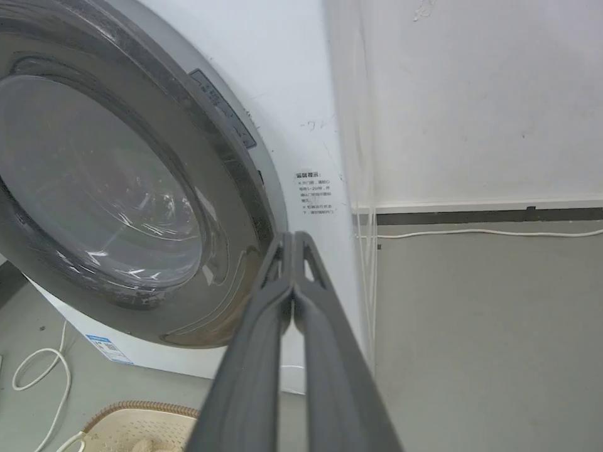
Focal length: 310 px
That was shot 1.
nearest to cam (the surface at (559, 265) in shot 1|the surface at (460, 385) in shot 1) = surface at (460, 385) in shot 1
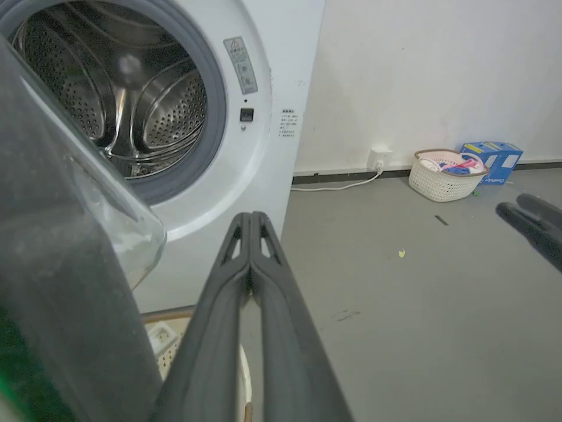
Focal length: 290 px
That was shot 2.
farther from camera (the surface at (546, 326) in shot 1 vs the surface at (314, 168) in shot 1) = surface at (546, 326) in shot 1
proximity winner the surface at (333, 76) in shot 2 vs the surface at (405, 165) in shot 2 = surface at (333, 76) in shot 2
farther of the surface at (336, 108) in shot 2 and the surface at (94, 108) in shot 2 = surface at (336, 108) in shot 2
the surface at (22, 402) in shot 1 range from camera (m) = 0.693
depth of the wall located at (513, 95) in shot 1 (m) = 0.664
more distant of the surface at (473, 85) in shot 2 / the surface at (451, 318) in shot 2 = surface at (473, 85) in shot 2
